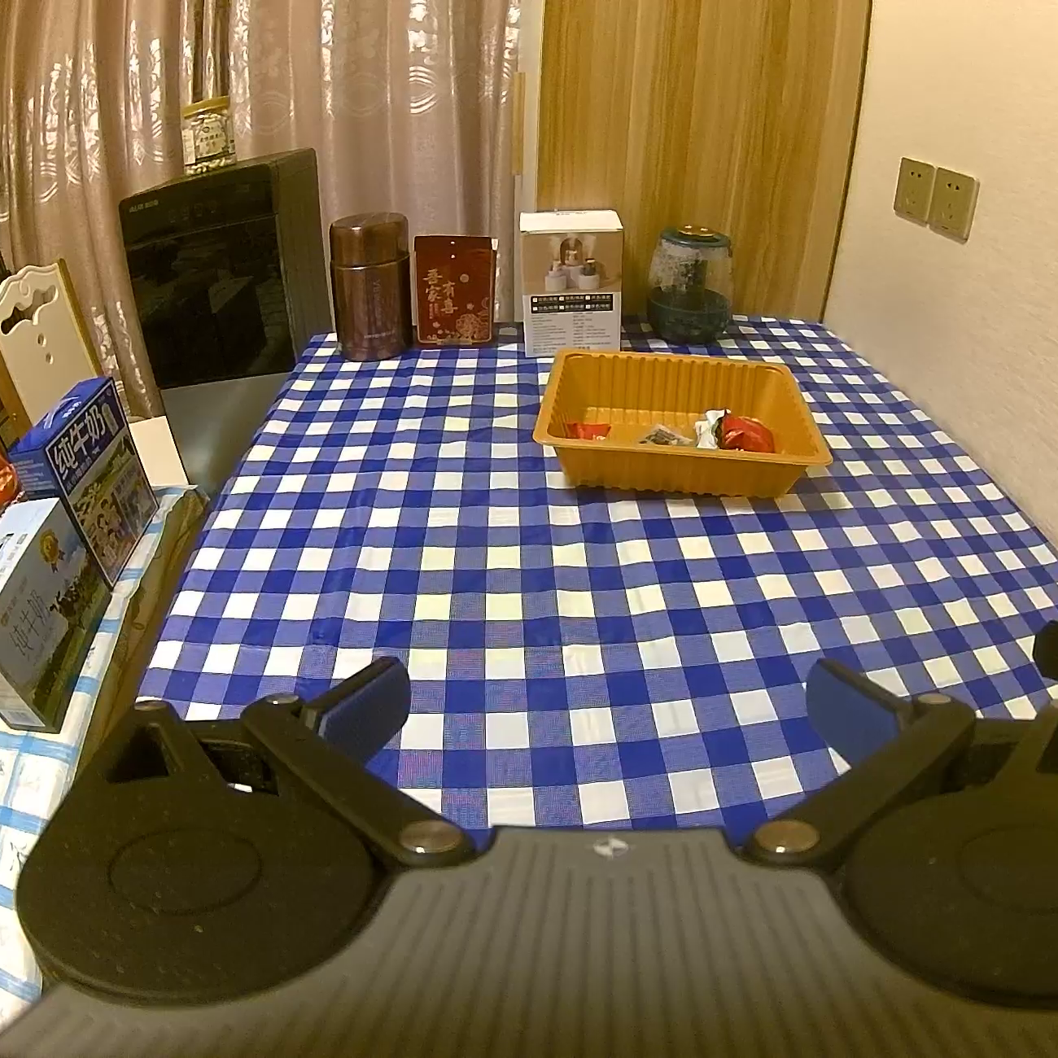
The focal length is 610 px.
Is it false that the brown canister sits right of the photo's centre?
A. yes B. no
A. yes
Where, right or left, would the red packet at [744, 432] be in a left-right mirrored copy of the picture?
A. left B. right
A. left
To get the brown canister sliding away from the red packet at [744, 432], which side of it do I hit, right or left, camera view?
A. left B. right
B. right
